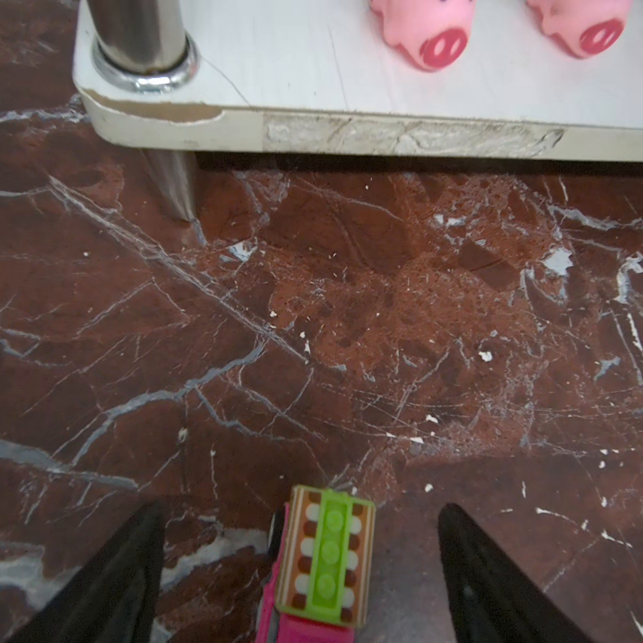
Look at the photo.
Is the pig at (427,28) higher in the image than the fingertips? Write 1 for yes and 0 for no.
1
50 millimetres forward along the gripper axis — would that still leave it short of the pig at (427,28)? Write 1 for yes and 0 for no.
1
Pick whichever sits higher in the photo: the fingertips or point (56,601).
the fingertips
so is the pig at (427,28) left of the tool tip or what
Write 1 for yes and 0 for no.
0
